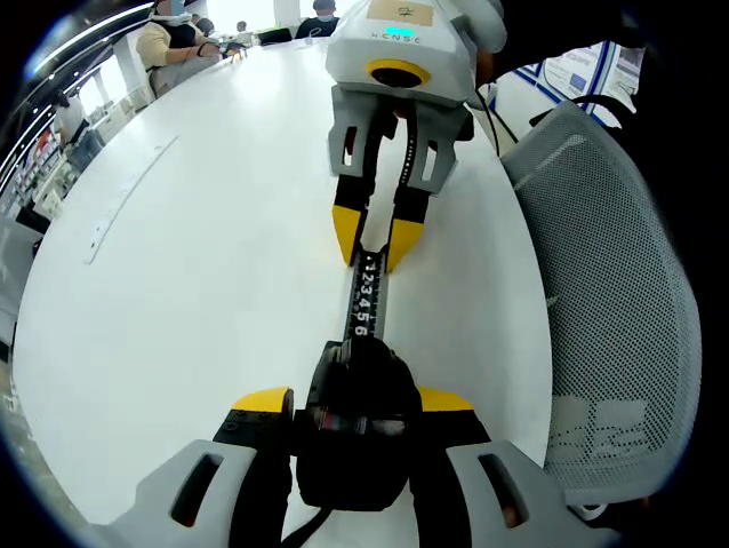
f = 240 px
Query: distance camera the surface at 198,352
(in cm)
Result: 15.5 centimetres.
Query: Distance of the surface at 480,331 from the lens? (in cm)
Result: 18.1 centimetres.
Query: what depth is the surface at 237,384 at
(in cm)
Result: 14.8 centimetres.
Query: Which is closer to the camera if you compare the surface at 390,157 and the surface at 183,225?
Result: The surface at 183,225.
